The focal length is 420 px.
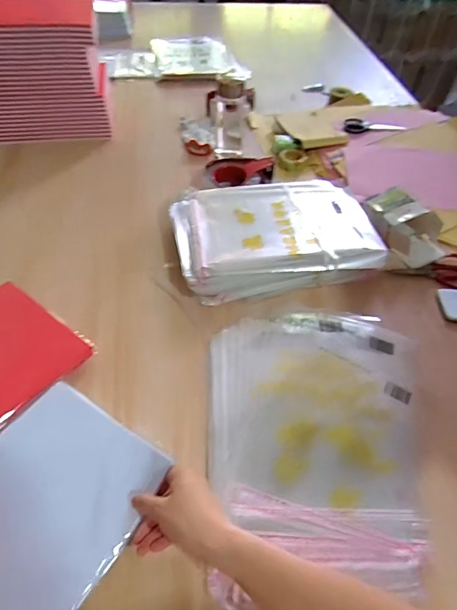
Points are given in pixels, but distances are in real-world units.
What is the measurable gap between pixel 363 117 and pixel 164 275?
810 mm

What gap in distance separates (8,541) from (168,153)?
2.974 ft

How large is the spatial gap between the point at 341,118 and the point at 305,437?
936 mm

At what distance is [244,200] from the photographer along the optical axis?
870mm

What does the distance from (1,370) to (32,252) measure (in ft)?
0.906

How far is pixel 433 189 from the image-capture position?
0.959m

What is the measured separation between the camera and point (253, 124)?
4.009 ft

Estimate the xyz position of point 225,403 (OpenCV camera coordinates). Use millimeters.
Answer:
(-4, 142, 595)

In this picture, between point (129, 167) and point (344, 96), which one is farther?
point (344, 96)

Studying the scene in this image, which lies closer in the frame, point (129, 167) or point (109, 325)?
point (109, 325)

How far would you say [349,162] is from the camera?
104.3 cm

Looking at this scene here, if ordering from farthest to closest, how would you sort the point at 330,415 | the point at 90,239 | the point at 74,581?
the point at 90,239, the point at 330,415, the point at 74,581

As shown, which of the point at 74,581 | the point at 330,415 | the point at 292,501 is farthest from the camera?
the point at 330,415

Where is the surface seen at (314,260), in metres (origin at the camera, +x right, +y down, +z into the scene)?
(0.155, -0.081, 0.750)

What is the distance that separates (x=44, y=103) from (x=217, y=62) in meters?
0.732

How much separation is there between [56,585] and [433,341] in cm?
62.5

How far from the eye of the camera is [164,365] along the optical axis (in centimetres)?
64.9

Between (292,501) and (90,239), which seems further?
(90,239)

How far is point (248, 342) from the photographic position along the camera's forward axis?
0.669 meters

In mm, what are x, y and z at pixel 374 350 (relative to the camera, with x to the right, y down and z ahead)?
(237, 74, 677)

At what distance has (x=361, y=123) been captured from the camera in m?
1.159

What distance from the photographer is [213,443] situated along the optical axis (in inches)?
21.82

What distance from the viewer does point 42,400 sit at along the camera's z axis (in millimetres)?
544
